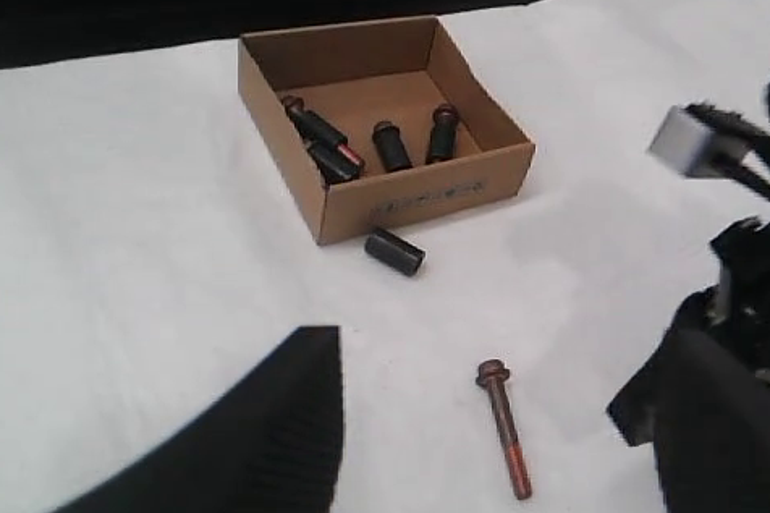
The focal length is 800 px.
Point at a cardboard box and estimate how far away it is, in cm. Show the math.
Position in the image: (418, 201)
Edges: (266, 146), (486, 91)
Span in the image = √((486 − 266)² + (146 − 91)²) = 227 px
Real span ≈ 15.5 cm
Distance = focal length × real span / span in the image = 800 × 15.5 / 227 = 54.6 cm
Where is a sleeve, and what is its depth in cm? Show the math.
Position in the image: (393, 253)
Edges: (366, 238), (421, 266)
Span in the image = √((421 − 366)² + (266 − 238)²) = 62 px
Real span ≈ 3.7 cm
Distance = focal length × real span / span in the image = 800 × 3.7 / 62 = 47.7 cm
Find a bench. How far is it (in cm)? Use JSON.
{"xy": [123, 243], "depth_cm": 45.3}
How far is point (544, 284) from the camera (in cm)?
51.3
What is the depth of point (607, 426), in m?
0.453
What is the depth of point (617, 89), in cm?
67.9
